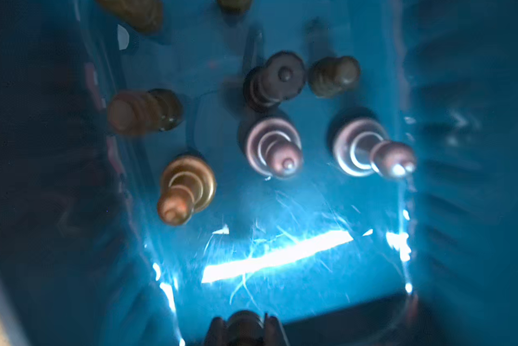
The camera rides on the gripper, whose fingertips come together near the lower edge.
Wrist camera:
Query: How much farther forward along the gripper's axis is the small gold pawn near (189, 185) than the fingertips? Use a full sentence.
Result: The approach-axis offset between the TCP and the small gold pawn near (189, 185) is 0.035 meters.
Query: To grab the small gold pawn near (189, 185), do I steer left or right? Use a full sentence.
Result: To reach the small gold pawn near (189, 185), the hand has to go left.
